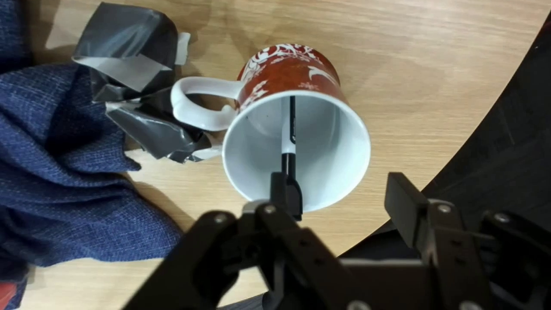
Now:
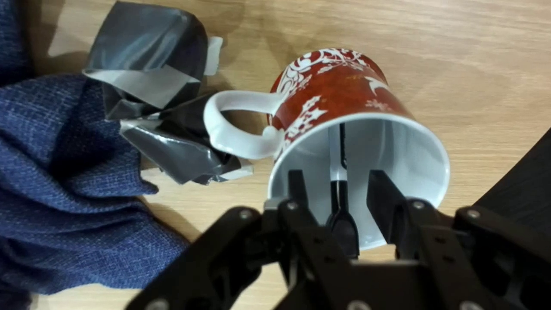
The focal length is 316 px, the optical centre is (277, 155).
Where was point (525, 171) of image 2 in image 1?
[511, 170]
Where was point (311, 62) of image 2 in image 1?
[269, 55]
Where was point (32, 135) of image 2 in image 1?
[31, 114]
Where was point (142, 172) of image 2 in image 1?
[126, 151]
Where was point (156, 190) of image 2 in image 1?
[138, 167]
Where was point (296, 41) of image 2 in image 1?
[256, 37]
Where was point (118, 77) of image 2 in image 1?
[101, 63]
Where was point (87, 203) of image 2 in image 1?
[78, 176]
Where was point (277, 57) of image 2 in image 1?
[241, 51]
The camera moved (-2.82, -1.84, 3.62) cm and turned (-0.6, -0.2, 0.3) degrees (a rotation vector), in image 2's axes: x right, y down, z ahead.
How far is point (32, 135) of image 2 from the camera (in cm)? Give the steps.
In image 1: (31, 114)
Lens distortion: small
Without the rotation = (31, 114) rotated by (0.6, 0.2, -0.3) degrees = (32, 112)
Parallax in y = 112 - 135 = -23 px
Pixels from centre = 112 - 155 = -43 px
Depth = (focal length * move down - pixels from centre * move ahead) / parallax = (316 * (-1.84) - (-43) * 3.62) / (-23) = (-581.44 - (-155.66)) / (-23) = -425.78 / (-23) = 18.5 cm
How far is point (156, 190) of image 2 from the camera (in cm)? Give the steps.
In image 1: (138, 167)
Lens distortion: small
Without the rotation = (138, 167) rotated by (0.6, 0.2, -0.3) degrees = (139, 164)
Parallax in y = 164 - 190 = -26 px
Pixels from centre = 164 - 155 = 9 px
Depth = (focal length * move down - pixels from centre * move ahead) / parallax = (316 * (-1.84) - 9 * 3.62) / (-26) = (-581.44 - 32.58) / (-26) = -614.02 / (-26) = 23.6 cm
